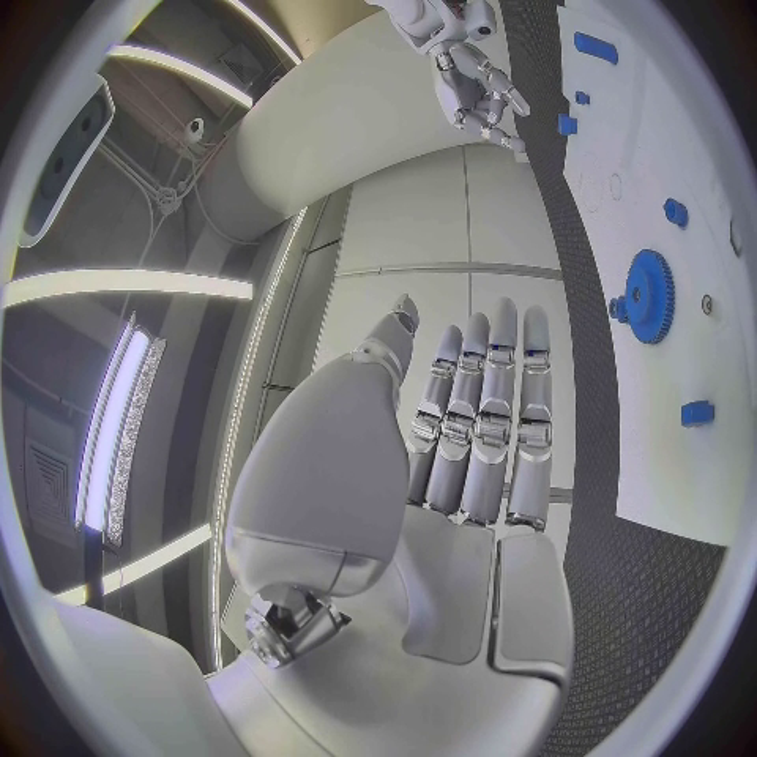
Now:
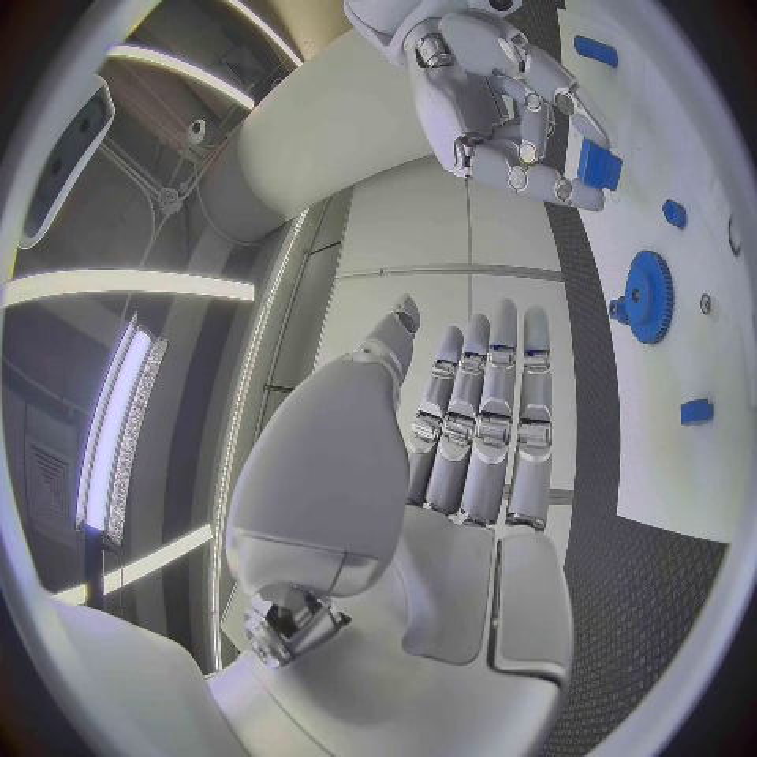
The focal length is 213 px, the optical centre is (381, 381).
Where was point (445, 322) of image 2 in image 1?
[444, 321]
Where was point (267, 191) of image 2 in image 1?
[266, 190]
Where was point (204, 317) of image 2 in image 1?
[202, 316]
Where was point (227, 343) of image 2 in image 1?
[226, 342]
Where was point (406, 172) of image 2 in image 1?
[405, 170]
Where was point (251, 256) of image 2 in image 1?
[250, 254]
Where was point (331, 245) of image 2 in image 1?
[330, 243]
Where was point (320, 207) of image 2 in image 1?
[319, 205]
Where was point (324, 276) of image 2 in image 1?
[323, 275]
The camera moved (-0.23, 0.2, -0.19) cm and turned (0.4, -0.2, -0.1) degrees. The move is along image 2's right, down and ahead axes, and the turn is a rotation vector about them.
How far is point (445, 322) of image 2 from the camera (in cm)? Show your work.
Match in image 1: (444, 321)
Lens distortion: too large to triangulate
Depth by eye ≈ 95.4 cm
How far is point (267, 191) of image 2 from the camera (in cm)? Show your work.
Match in image 1: (266, 190)
Lens distortion: too large to triangulate
Depth by eye ≈ 138.5 cm
